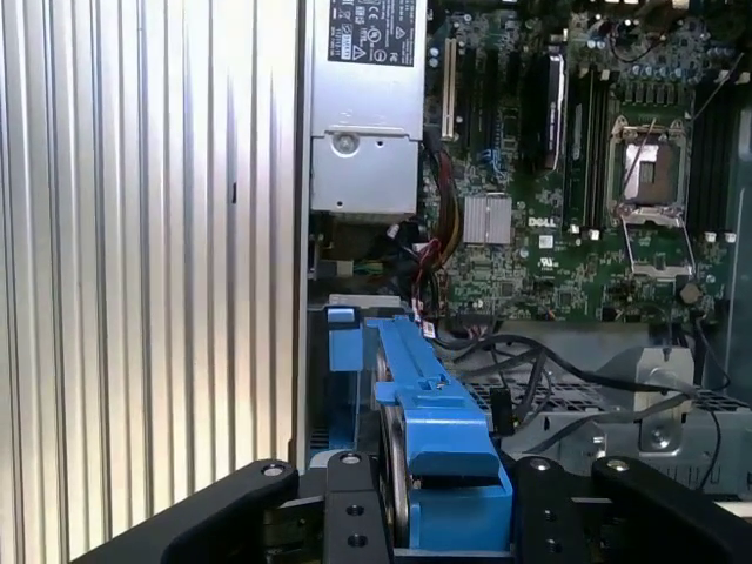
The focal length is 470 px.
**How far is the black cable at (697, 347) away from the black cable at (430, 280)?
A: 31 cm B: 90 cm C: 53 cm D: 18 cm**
A: 31 cm

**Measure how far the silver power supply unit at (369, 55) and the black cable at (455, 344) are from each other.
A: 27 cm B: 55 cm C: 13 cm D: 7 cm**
A: 27 cm

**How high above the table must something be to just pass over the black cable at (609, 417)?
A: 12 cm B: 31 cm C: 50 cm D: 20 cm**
A: 12 cm

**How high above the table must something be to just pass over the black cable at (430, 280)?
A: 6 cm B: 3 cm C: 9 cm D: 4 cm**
A: 6 cm

